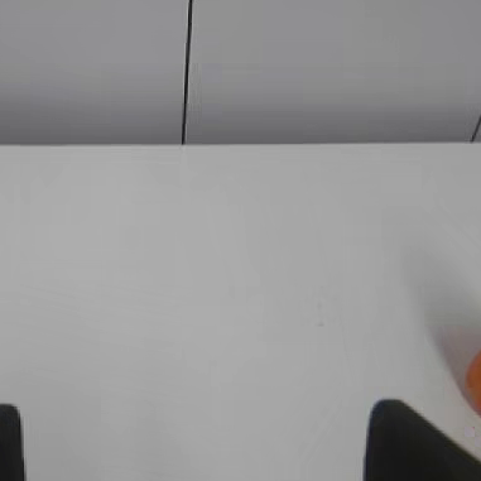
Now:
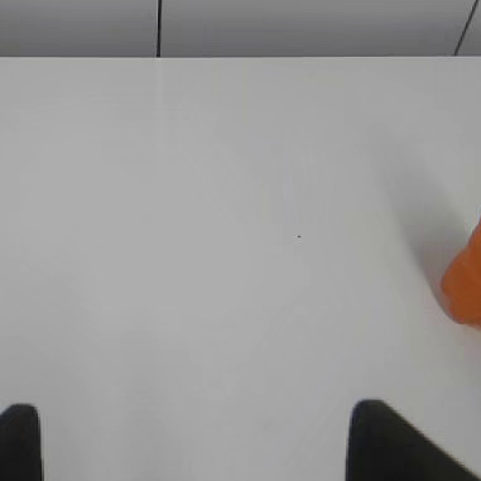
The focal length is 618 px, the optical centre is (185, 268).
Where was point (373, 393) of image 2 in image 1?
out of view
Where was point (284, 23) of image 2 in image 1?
[305, 110]
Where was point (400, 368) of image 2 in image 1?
hidden
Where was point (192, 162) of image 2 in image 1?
[217, 249]
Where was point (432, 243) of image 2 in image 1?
[456, 333]
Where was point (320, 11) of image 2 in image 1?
[339, 100]
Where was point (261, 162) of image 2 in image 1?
[285, 249]
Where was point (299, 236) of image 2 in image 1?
[323, 326]
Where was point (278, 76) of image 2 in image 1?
[300, 162]
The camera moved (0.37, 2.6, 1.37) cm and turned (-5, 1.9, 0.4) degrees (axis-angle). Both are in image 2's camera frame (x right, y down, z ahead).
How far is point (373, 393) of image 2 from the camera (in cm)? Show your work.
Match in image 1: out of view, so can't triangulate
Estimated depth ≈ 38.4 cm
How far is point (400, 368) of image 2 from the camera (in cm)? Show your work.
Match in image 1: hidden, so can't triangulate
Estimated depth ≈ 39.8 cm
